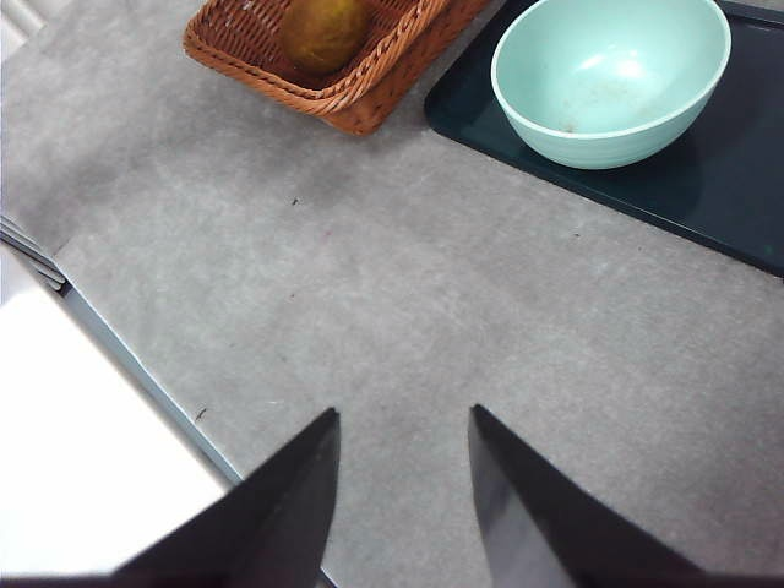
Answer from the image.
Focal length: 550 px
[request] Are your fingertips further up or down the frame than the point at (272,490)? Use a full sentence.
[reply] In the frame, the fingertips appear further up.
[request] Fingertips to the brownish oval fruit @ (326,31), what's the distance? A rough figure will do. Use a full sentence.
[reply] From the end effector fingertips to the brownish oval fruit @ (326,31) it is 36 cm.
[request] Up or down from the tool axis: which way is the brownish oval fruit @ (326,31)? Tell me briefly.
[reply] Move the gripper up.
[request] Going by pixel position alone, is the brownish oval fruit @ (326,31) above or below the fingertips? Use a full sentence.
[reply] The brownish oval fruit @ (326,31) appears above the fingertips in the picture.
